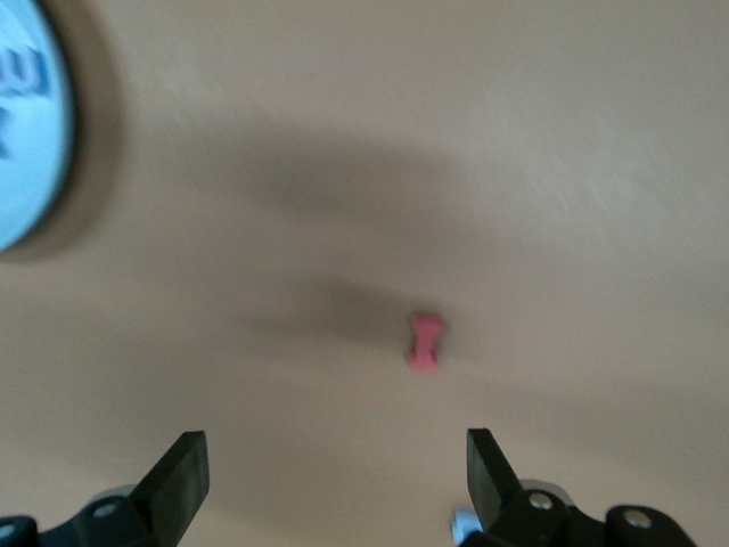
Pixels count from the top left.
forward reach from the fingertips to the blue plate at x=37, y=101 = 11.8 centimeters
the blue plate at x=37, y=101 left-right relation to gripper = left
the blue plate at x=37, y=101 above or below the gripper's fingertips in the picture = above
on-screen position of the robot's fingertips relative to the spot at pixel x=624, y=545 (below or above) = above
